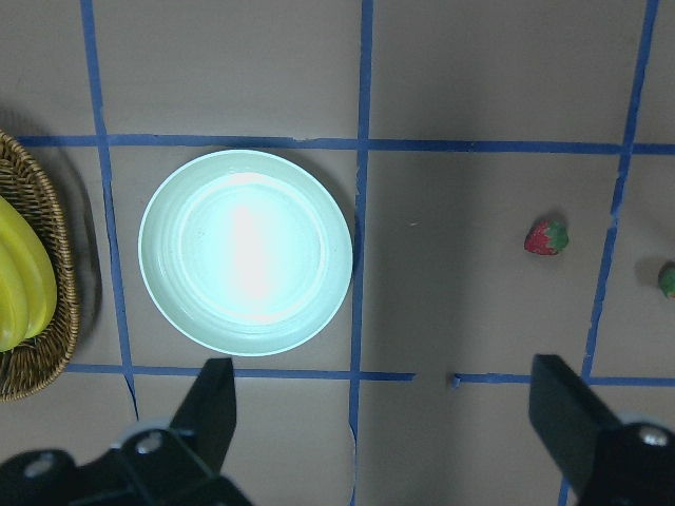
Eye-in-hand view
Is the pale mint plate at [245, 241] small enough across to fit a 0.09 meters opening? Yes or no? no
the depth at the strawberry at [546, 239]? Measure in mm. 439 millimeters from the camera.
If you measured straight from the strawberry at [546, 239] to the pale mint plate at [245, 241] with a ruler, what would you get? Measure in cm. Roughly 27.6 centimeters in a straight line.
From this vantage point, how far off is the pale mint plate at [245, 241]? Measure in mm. Around 467 millimeters.
